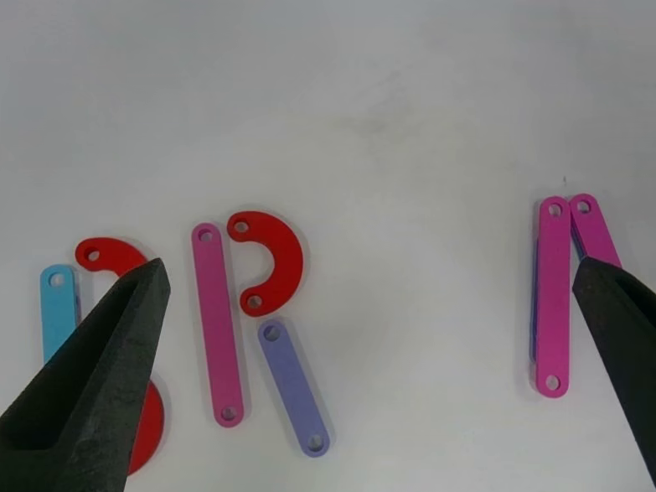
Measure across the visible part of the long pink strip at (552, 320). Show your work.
True span: about 13.0 cm
Edge pixels: (551, 396), (554, 197)
Span in the image = sqrt((554 - 551)^2 + (396 - 197)^2) = 199 px
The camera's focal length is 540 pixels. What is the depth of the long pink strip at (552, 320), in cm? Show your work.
Distance from the camera = focal length * true span / span in the image = 540 * 13.0 / 199 = 35.3 cm
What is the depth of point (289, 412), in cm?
32.7
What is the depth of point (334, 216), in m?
0.360
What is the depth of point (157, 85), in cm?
37.8
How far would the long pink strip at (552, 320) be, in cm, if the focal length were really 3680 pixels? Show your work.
Distance from the camera = focal length * true span / span in the image = 3680 * 13.0 / 199 = 240.4 cm
